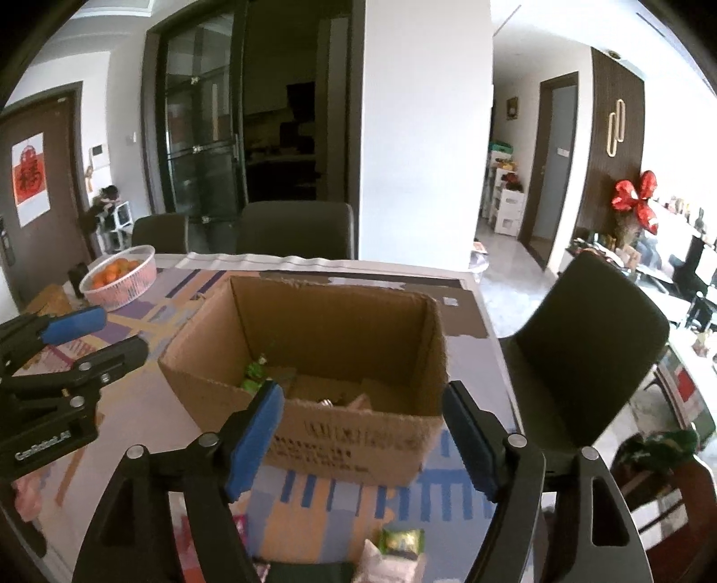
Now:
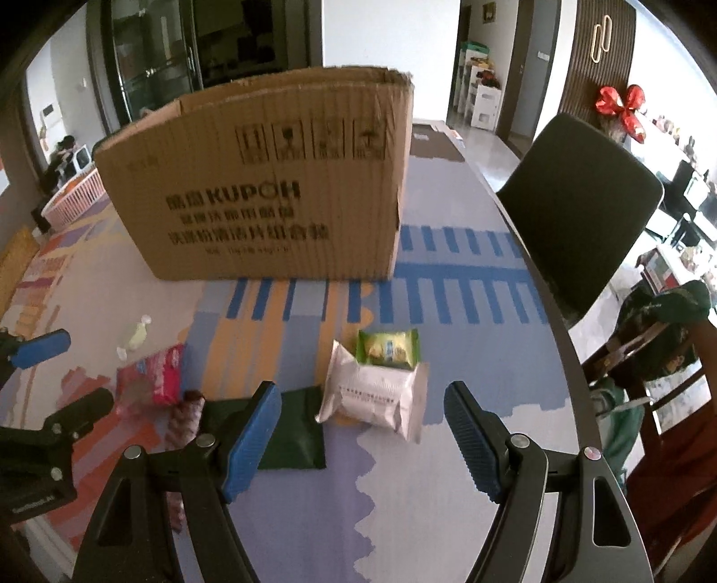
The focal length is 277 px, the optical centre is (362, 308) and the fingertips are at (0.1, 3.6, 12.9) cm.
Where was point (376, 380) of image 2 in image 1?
[391, 567]
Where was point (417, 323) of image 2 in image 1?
[425, 521]
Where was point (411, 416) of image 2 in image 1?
out of view
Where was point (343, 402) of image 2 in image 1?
[368, 578]
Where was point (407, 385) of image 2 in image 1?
[411, 569]
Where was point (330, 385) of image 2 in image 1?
[360, 567]
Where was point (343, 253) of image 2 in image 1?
[377, 479]
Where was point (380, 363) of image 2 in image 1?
[395, 552]
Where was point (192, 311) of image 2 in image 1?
[250, 488]
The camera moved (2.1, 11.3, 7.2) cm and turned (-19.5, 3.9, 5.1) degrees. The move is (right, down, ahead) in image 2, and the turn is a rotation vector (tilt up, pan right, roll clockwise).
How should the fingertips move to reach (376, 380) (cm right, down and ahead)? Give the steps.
Same point in image 1: (391, 567)
Lens distortion: too large to triangulate
Estimated depth ~ 15.0 cm
Right of the camera = (x - centre x) * depth / focal length = (376 - 362) * 15.0 / 277 = 0.8 cm
Down from the camera = (y - centre y) * depth / focal length = (380 - 308) * 15.0 / 277 = 3.9 cm
Offset = (right, down, depth) - fingertips = (0.8, 3.9, 15.0) - (0.1, 3.6, 12.9) = (0.7, 0.3, 2.1) cm
Between the fingers? no
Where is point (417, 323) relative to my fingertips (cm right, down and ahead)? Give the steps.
Same point in image 1: (425, 521)
Lens distortion: too large to triangulate
Estimated depth ~ 20.4 cm
Right of the camera = (x - centre x) * depth / focal length = (417 - 362) * 20.4 / 277 = 4.1 cm
Down from the camera = (y - centre y) * depth / focal length = (323 - 308) * 20.4 / 277 = 1.1 cm
Offset = (right, down, depth) - fingertips = (4.1, 1.1, 20.4) - (0.1, 3.6, 12.9) = (4.0, -2.5, 7.5) cm
Between the fingers? no
